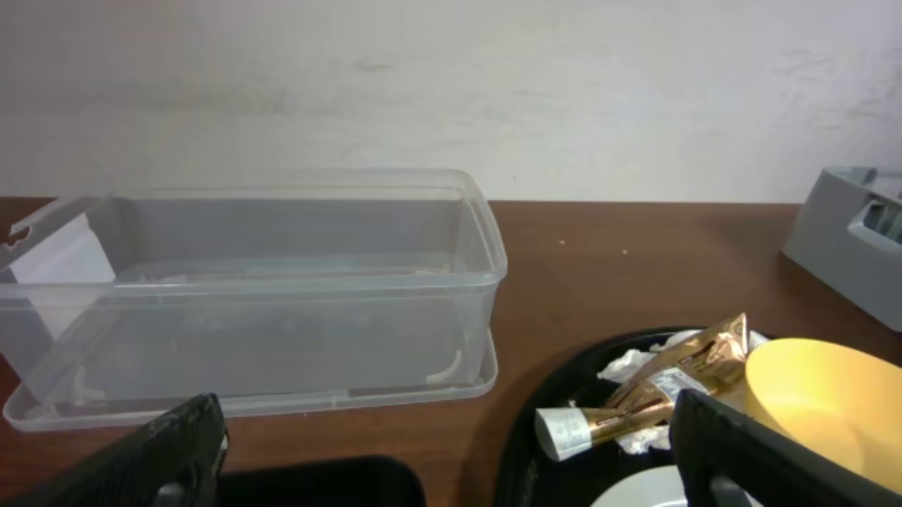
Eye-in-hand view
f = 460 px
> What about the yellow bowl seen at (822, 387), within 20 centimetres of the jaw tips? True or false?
False
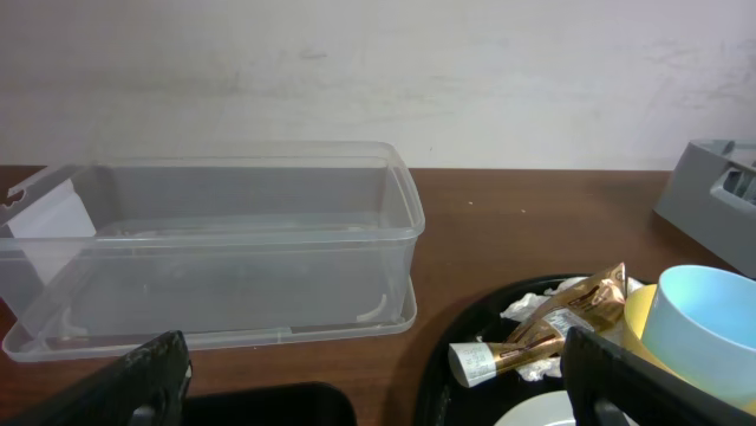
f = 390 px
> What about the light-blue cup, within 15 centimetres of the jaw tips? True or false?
False
